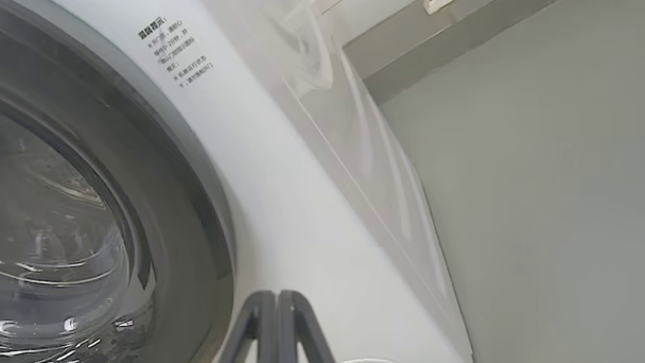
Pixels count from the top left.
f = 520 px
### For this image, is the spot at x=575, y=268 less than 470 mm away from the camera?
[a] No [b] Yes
a

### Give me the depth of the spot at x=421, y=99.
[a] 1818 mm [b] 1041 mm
b

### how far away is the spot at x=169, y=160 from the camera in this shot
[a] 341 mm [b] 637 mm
a

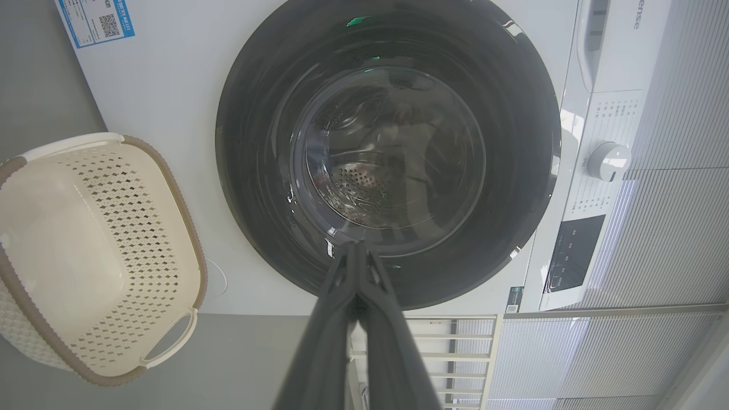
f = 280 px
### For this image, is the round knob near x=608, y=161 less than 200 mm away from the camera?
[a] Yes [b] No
b

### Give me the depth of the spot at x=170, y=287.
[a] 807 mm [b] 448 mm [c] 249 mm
b

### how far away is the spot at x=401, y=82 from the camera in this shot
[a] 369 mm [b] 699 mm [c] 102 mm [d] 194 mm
a

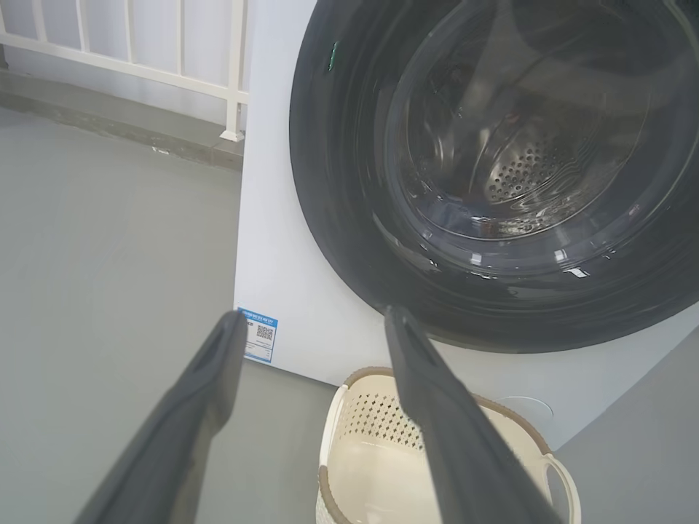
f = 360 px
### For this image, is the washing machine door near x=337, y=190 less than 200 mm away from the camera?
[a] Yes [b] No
b

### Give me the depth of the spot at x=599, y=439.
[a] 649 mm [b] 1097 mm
a

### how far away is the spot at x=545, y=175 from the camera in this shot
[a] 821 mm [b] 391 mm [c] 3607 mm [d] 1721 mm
b

